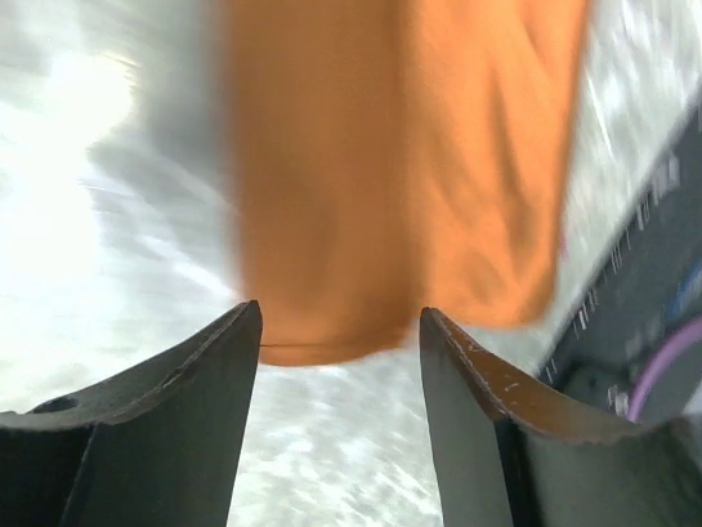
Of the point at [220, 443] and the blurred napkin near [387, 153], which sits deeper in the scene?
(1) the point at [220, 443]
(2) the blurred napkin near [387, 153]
(2) the blurred napkin near [387, 153]
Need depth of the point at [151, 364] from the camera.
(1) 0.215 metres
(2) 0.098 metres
(2) 0.098 metres
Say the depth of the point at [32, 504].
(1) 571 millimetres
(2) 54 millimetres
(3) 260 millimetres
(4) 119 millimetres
(2) 54 millimetres
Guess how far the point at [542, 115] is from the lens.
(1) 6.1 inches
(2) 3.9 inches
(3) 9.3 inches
(3) 9.3 inches
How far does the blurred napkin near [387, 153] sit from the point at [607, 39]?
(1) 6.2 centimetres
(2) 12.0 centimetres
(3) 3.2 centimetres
(2) 12.0 centimetres
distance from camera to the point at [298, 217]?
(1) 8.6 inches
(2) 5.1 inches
(1) 8.6 inches
